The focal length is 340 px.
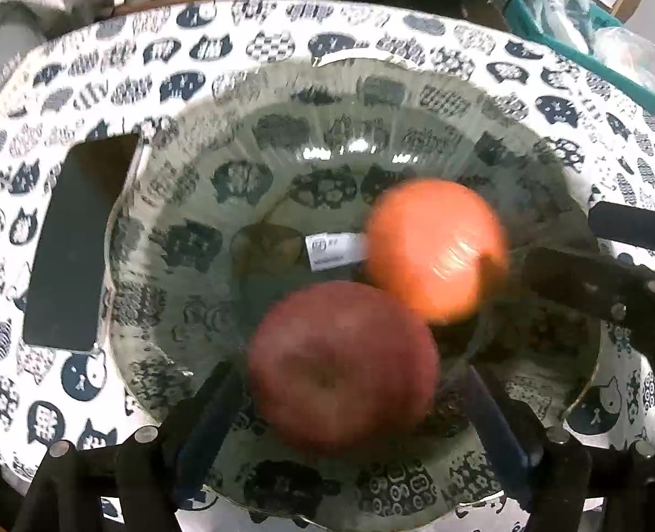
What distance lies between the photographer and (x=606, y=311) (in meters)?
0.069

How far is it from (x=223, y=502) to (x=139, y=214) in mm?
173

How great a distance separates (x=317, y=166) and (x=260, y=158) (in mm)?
37

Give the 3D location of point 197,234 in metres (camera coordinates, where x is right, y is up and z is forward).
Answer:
(-0.078, 0.019, 0.193)

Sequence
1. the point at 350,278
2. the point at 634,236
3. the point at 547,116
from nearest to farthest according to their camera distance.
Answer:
the point at 634,236 < the point at 350,278 < the point at 547,116

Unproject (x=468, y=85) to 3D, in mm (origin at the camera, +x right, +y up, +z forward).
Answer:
(85, 113, 174)

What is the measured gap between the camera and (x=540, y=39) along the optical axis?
12.11 inches

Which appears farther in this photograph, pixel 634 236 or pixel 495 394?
pixel 634 236

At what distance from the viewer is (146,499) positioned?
0.163ft

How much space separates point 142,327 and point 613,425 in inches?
10.92

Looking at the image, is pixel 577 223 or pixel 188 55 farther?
pixel 188 55

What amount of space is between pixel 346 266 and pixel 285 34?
20.5cm

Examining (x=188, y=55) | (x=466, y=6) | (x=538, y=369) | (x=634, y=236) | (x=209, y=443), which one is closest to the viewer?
(x=209, y=443)

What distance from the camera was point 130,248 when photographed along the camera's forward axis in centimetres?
18.3

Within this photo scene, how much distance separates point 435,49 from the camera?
0.234m

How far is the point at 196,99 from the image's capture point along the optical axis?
0.224 m

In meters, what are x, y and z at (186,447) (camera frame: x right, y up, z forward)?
(-0.035, -0.043, 0.068)

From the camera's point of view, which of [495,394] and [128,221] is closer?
[495,394]

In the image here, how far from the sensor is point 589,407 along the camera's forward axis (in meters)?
0.135

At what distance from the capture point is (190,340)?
0.557ft

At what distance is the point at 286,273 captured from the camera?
0.187 m

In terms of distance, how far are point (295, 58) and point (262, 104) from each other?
6.6 cm

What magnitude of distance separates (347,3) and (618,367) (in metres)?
0.352
